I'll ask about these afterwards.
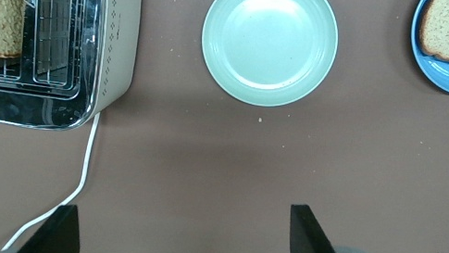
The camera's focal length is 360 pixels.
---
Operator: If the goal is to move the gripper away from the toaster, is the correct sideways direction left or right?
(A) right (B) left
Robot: A
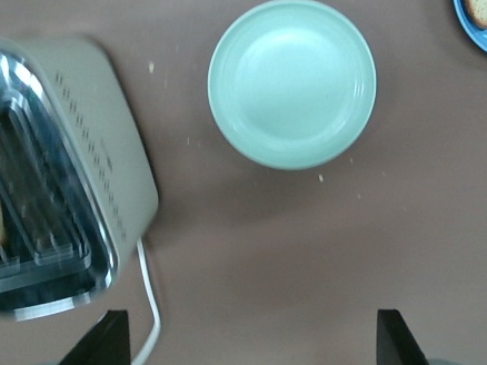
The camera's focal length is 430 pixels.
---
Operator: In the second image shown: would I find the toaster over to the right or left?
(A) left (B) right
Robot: A
